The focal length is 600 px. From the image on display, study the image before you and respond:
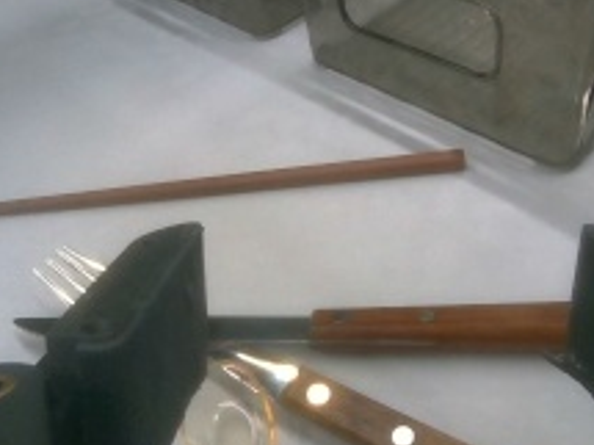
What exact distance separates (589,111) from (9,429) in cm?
21.1

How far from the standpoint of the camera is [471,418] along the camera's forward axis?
0.173 meters

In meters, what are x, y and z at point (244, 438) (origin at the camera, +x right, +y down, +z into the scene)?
(-0.015, 0.065, 0.182)

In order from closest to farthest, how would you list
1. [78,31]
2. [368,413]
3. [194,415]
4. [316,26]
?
[368,413]
[194,415]
[316,26]
[78,31]

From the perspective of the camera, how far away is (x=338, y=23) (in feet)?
0.910

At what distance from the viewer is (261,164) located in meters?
0.267

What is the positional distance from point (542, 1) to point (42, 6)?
35.5 centimetres

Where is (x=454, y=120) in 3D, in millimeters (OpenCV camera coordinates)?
(69, -44, 256)

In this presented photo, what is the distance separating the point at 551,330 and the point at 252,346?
9.4 centimetres

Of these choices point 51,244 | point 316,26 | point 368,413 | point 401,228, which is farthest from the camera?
point 316,26

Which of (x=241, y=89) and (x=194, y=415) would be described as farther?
(x=241, y=89)

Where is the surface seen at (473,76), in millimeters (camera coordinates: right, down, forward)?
(70, -57, 231)

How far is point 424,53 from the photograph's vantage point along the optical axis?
24.8cm

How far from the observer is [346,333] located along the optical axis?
18.6 centimetres

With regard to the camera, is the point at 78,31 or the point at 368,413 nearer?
the point at 368,413

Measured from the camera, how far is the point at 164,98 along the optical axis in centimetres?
31.8

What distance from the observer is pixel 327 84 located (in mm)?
299

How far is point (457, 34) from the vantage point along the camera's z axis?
1.006 ft

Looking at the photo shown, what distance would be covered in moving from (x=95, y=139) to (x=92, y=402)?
10.02 inches

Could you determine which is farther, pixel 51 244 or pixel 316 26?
pixel 316 26

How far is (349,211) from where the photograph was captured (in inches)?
9.36

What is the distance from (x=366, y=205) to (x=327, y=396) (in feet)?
0.293

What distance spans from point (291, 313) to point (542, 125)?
4.59 inches
